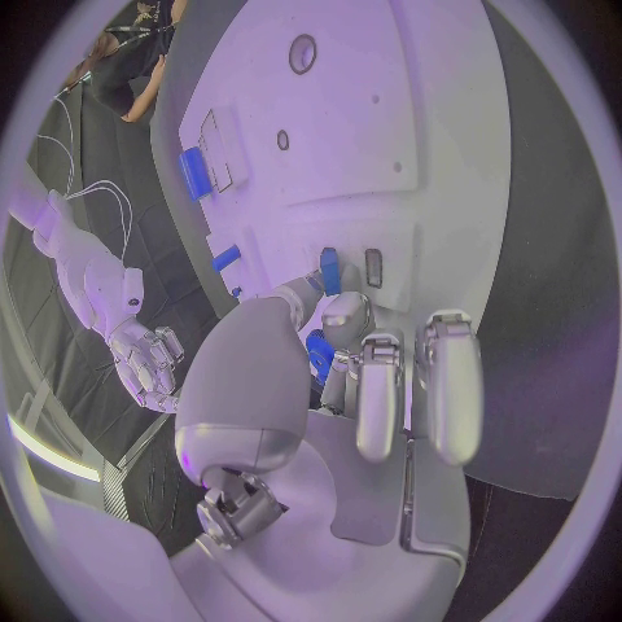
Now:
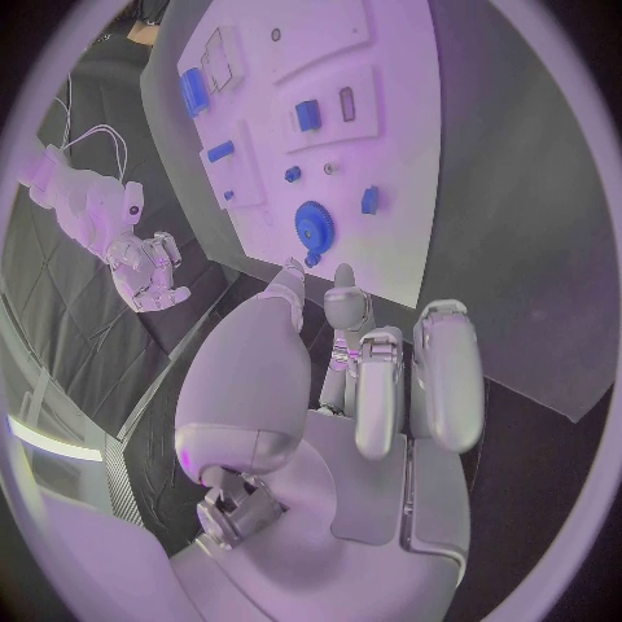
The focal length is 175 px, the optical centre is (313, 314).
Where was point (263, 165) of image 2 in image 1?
[273, 280]
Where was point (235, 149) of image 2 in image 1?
[241, 256]
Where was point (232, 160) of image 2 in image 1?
[239, 264]
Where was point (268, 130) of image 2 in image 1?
[278, 250]
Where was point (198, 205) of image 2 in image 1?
[207, 273]
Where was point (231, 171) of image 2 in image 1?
[238, 272]
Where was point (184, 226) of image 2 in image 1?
[195, 272]
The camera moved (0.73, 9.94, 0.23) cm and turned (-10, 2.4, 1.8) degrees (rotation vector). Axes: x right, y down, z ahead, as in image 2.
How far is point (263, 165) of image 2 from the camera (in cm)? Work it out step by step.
Match in image 1: (273, 280)
Lens distortion: too large to triangulate
Depth: about 21.3 cm
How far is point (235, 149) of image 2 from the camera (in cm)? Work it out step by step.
Match in image 1: (241, 256)
Lens distortion: too large to triangulate
Depth: about 20.4 cm
